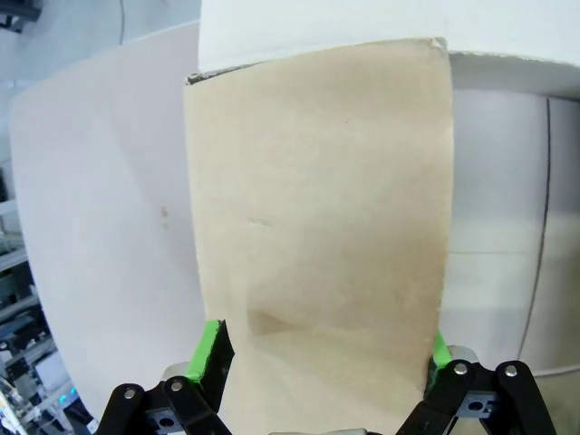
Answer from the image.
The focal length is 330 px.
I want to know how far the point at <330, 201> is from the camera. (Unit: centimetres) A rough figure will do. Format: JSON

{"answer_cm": 12}

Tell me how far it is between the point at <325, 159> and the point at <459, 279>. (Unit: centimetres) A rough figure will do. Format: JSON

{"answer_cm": 18}

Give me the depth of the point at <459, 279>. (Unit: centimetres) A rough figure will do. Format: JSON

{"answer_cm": 23}

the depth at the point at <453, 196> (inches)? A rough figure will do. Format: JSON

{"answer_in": 9}

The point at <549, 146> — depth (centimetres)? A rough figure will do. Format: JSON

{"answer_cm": 19}

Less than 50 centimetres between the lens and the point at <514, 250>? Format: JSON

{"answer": true}

